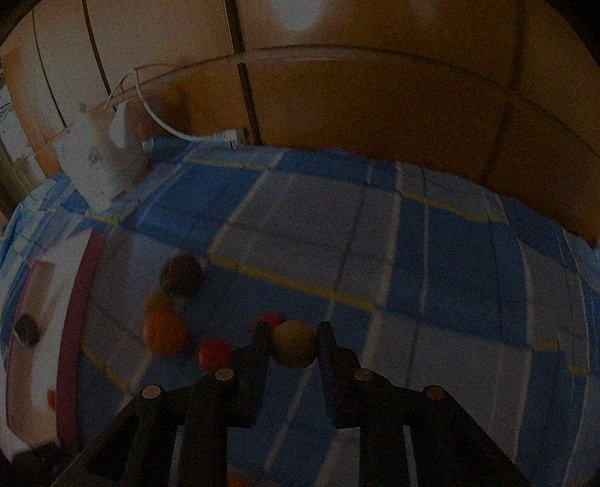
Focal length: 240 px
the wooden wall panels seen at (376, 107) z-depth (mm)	286
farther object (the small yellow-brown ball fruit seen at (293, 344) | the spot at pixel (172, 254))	spot at pixel (172, 254)
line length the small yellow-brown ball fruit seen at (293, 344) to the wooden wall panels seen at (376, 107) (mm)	319
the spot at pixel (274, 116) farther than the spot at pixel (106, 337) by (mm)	176
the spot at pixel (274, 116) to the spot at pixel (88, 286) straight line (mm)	361
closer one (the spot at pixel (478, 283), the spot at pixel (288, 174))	spot at pixel (478, 283)
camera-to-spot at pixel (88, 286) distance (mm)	207
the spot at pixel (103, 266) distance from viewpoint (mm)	229
